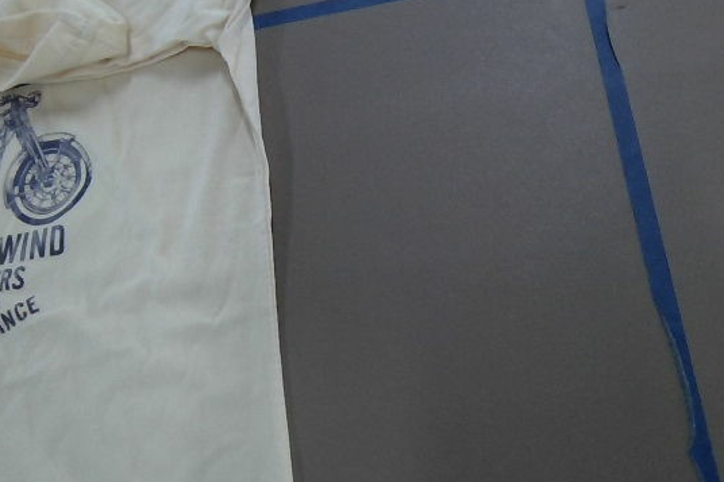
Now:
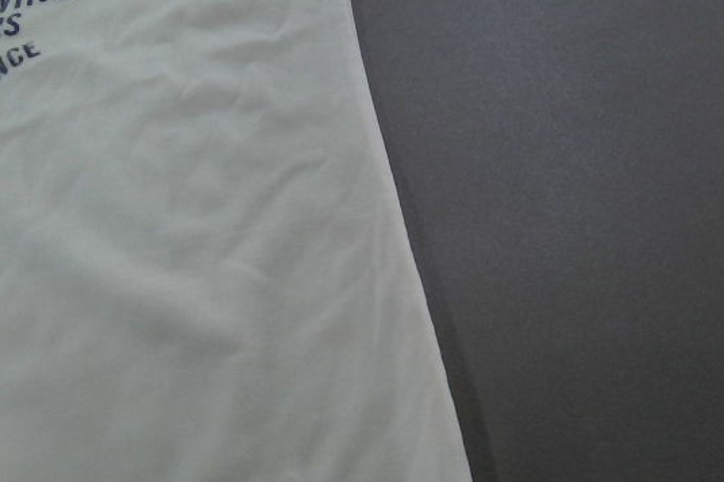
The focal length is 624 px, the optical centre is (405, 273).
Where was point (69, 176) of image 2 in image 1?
[60, 431]
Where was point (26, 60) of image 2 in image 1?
[29, 315]
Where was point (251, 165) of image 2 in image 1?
[190, 442]
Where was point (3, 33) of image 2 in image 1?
[11, 286]
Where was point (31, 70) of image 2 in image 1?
[33, 326]
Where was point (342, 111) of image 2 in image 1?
[259, 401]
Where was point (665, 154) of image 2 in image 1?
[485, 476]
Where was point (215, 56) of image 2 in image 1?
[170, 333]
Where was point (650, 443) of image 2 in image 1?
out of view
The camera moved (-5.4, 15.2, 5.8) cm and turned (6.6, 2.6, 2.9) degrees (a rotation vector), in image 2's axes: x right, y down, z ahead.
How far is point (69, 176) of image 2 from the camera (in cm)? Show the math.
Match in image 1: (60, 431)
Lens distortion: small
Without the rotation = (60, 431) rotated by (-6.6, -2.6, -2.9) degrees = (18, 535)
Parallax in y = 535 − 176 = 359 px
Pixels from centre = 535 − 273 = 262 px
Depth = (focal length × move down − pixels from centre × move ahead) / parallax = (624 × 15.2 − 262 × 5.8) / 359 = (9484.8 − 1519.6) / 359 = 7965.2 / 359 = 22.2 cm
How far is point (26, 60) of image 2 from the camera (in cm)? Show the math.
Match in image 1: (29, 315)
Lens distortion: small
Without the rotation = (29, 315) rotated by (-6.6, -2.6, -2.9) degrees = (-13, 411)
Parallax in y = 411 − 60 = 351 px
Pixels from centre = 411 − 273 = 138 px
Depth = (focal length × move down − pixels from centre × move ahead) / parallax = (624 × 15.2 − 138 × 5.8) / 351 = (9484.8 − 800.4) / 351 = 8684.4 / 351 = 24.7 cm
